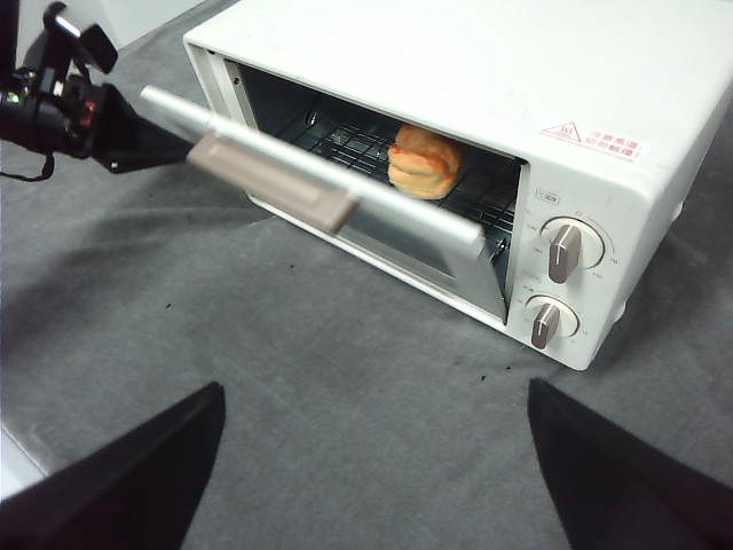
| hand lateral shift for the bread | 0.038 m right. |
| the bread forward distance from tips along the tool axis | 0.284 m. |
